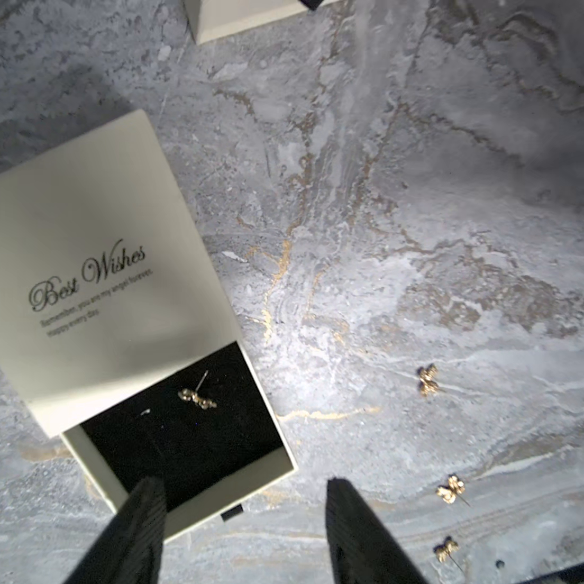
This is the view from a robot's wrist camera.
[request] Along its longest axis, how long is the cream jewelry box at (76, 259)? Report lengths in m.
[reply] 0.145 metres
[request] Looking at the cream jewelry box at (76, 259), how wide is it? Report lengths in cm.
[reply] 7.7 centimetres
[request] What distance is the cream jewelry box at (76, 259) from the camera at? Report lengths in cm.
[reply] 11.5 centimetres
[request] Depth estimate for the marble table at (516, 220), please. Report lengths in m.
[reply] 0.182 metres
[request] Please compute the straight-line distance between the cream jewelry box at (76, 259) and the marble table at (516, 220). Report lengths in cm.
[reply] 20.7 centimetres
